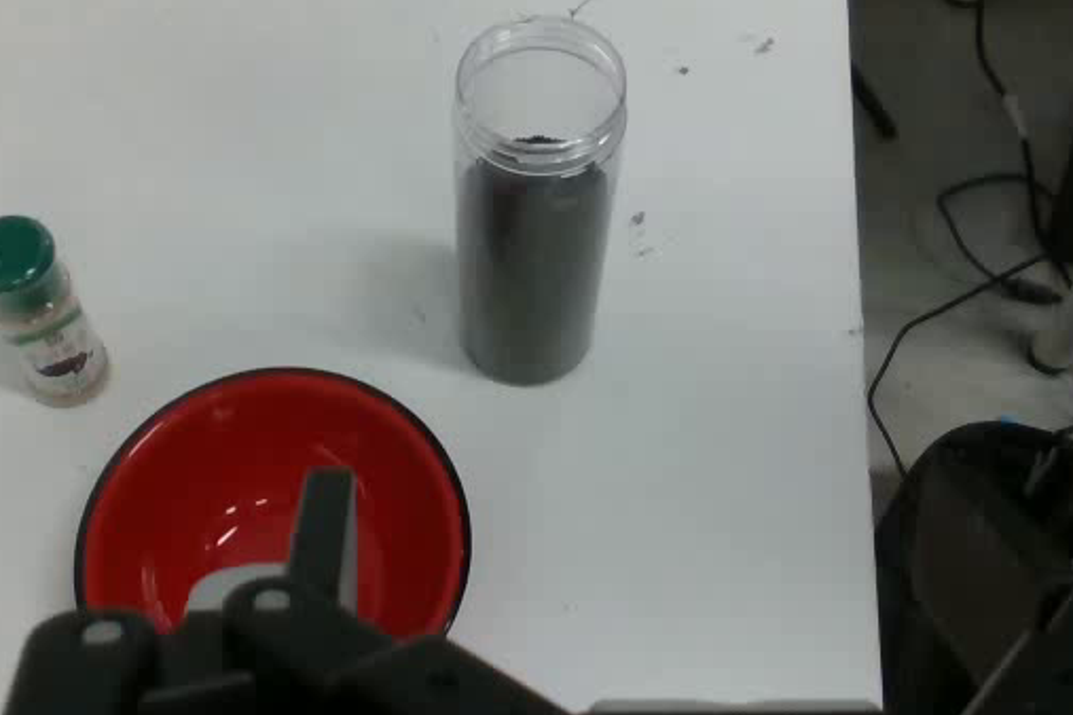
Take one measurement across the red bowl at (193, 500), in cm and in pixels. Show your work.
True span ≈ 15.0 cm
Opposite edges: (91, 495), (466, 505)
Span in the image = sqrt((466 - 91)^2 + (505 - 495)^2) = 375 px
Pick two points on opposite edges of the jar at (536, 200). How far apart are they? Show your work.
True span ≈ 5.9 cm
Opposite edges: (458, 200), (612, 200)
Span in the image = 612 - 458 = 154 px
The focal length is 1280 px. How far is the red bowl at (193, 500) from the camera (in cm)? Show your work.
Depth = focal length * true span / span in the image = 1280 * 15.0 / 375 = 51.2 cm
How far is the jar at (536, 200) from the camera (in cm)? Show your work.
Depth = focal length * true span / span in the image = 1280 * 5.9 / 154 = 49.0 cm
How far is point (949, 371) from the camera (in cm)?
119.2
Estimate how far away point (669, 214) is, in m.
0.64
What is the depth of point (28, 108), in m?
0.69
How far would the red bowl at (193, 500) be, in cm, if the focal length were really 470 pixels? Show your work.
Depth = focal length * true span / span in the image = 470 * 15.0 / 375 = 18.8 cm
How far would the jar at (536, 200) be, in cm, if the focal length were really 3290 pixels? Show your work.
Depth = focal length * true span / span in the image = 3290 * 5.9 / 154 = 126.0 cm
